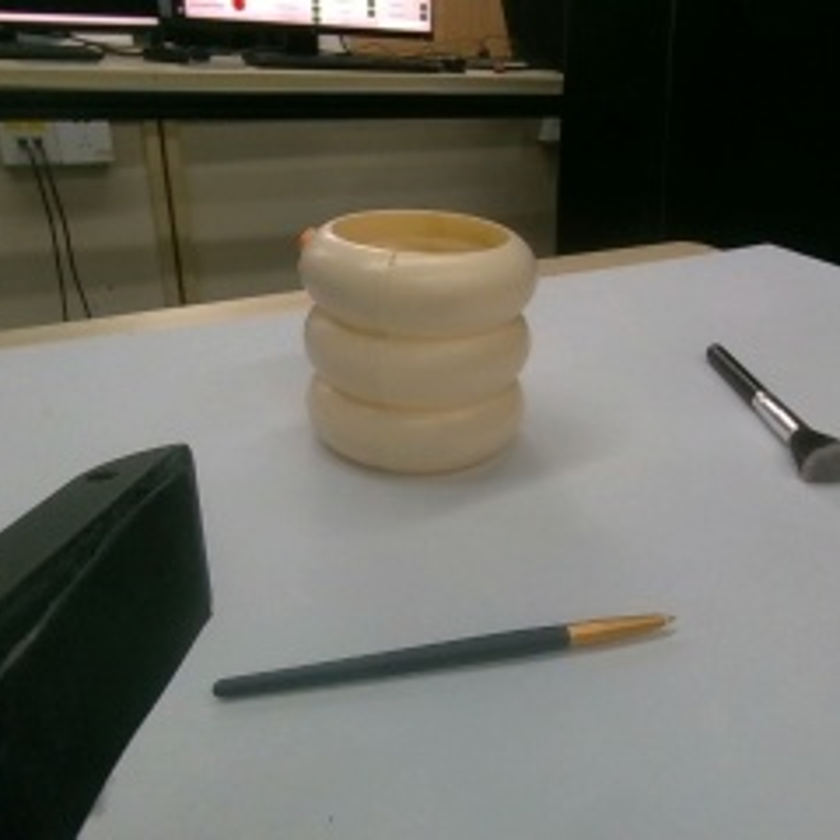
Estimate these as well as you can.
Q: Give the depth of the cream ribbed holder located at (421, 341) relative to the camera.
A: 12.2 inches.
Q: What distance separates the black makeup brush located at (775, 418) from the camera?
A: 15.7 inches.
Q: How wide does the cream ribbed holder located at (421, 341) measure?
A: 3.7 inches.
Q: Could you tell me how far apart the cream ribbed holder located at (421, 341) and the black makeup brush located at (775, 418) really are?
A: 7.9 inches.
